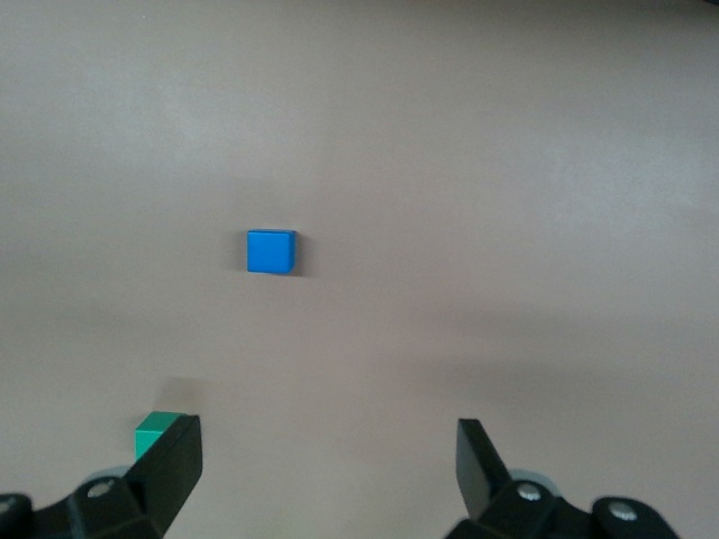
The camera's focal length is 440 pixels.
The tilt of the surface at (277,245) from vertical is 87 degrees.
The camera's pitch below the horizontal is 81 degrees.
